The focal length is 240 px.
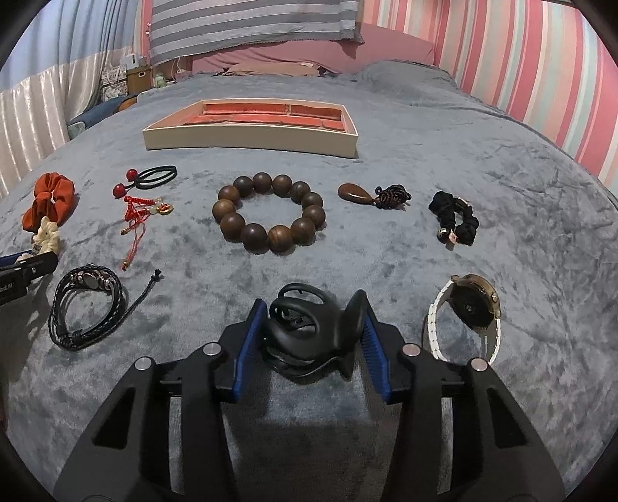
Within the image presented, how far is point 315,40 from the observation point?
4.342 feet

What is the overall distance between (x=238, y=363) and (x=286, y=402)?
0.050 metres

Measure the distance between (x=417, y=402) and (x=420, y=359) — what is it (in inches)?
0.75

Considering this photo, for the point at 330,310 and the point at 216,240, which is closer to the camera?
the point at 330,310

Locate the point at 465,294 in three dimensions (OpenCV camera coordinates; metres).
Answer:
(0.112, 0.035, 0.142)

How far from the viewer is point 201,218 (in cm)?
18.6

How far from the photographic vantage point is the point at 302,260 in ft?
0.563

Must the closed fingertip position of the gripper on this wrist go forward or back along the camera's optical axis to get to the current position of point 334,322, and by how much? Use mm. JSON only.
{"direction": "back", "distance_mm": 24}

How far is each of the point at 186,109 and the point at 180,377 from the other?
0.515 metres

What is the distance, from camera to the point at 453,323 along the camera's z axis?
0.482 feet

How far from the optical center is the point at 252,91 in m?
0.703

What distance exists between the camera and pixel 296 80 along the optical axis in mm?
1020

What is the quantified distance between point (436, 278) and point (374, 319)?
109 mm

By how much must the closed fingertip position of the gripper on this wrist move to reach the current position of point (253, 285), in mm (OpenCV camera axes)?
(-37, -11, 23)

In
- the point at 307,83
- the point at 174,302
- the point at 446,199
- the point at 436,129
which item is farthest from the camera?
the point at 307,83

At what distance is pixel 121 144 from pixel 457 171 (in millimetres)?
607

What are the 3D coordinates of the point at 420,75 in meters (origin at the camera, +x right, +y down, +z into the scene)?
(0.738, -1.136, 1.160)

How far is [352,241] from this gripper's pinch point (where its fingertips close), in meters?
0.081

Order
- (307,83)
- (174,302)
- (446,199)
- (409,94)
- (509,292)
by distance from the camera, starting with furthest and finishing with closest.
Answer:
(307,83), (409,94), (446,199), (509,292), (174,302)

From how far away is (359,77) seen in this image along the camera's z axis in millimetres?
1302

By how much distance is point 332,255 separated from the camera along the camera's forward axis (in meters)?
0.178

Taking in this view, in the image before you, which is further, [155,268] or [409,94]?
[409,94]

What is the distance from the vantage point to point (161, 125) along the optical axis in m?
0.323

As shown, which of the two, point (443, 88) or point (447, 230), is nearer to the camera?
point (447, 230)

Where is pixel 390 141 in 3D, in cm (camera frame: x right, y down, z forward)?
(14.9, -19.1, 39.1)

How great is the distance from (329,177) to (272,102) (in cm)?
33.0

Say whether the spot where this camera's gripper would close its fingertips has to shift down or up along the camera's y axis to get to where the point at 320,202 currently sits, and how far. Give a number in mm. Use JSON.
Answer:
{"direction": "up", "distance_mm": 75}
